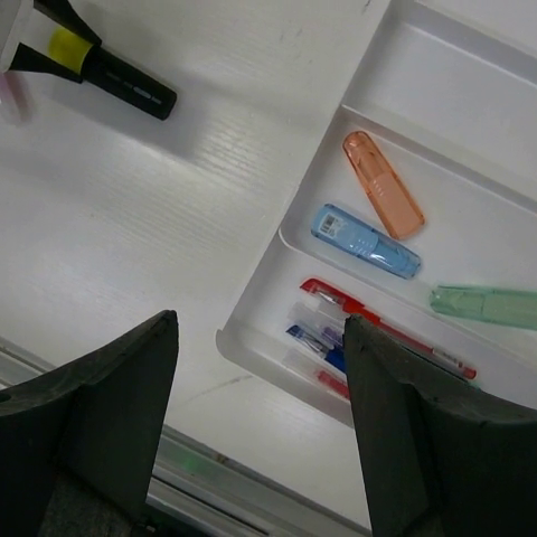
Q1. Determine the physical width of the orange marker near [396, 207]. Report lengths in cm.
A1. roughly 2.5 cm

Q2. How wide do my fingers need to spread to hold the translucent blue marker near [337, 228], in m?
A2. roughly 0.024 m

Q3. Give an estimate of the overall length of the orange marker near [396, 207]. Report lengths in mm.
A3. roughly 84 mm

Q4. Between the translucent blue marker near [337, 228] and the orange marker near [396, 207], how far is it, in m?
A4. roughly 0.045 m

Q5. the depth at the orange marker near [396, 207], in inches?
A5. roughly 12.5 in

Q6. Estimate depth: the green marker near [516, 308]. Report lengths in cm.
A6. roughly 31.5 cm

